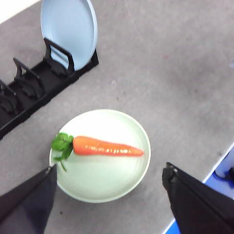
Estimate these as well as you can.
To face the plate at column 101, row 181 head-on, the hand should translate 1.7 centimeters to the left and 19.2 centimeters down.
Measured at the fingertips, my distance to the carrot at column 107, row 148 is 34.1 centimeters.
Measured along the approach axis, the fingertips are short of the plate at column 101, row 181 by 27.1 centimeters.
